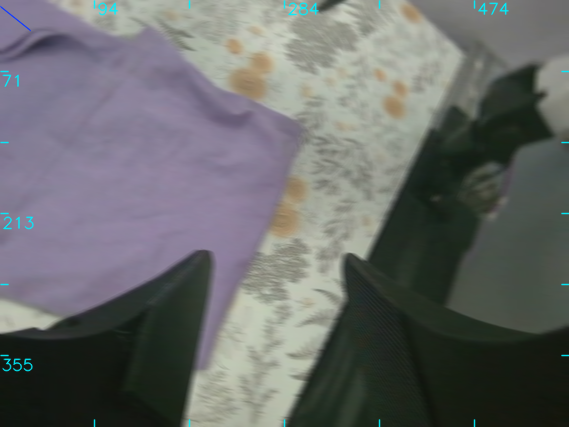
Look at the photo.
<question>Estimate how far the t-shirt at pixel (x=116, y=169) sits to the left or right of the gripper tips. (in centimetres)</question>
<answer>left by 15.4</answer>
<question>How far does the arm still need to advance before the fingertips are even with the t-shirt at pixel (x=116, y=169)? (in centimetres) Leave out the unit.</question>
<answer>16.5</answer>
